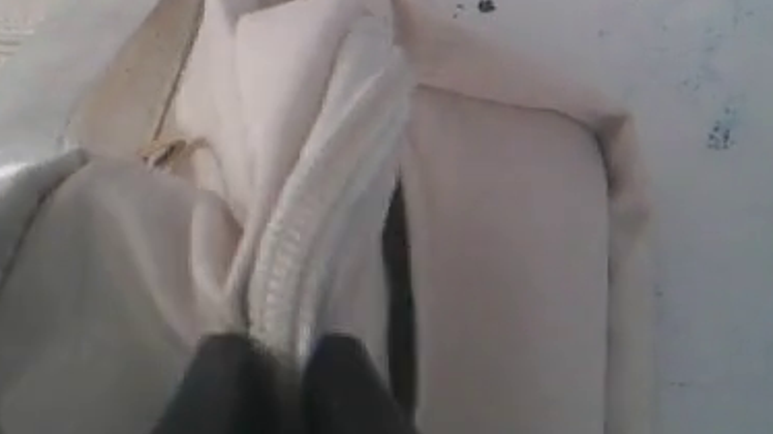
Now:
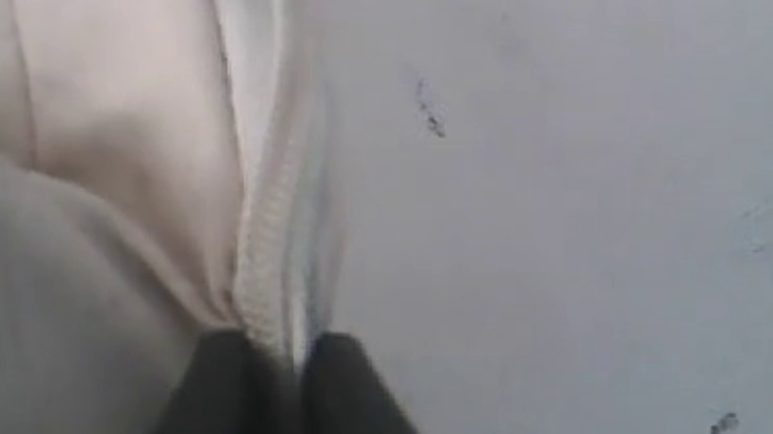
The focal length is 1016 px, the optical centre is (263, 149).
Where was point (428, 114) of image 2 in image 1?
out of view
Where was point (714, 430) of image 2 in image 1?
out of view
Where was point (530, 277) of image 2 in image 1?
out of view
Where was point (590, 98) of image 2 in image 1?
out of view
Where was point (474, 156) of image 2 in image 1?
out of view
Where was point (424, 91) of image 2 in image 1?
out of view
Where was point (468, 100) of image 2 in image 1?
out of view
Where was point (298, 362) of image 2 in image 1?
on the gripper
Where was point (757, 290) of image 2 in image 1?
out of view
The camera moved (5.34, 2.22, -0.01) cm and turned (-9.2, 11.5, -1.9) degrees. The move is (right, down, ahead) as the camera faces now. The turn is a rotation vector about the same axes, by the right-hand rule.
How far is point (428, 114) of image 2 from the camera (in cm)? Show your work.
In image 1: out of view, so can't triangulate
Depth ≈ 28.3 cm
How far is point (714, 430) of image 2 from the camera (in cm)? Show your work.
In image 1: out of view, so can't triangulate
Depth ≈ 25.3 cm
